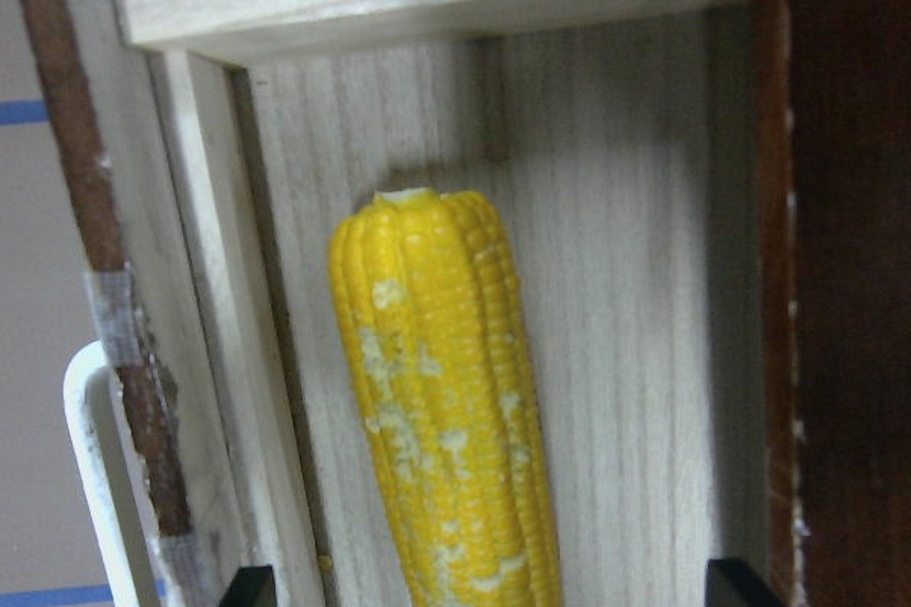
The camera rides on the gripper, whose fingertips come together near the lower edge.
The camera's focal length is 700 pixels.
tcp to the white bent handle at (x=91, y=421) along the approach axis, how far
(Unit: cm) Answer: About 3 cm.
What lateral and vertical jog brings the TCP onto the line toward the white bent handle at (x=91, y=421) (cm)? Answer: 11 cm left, 3 cm up.
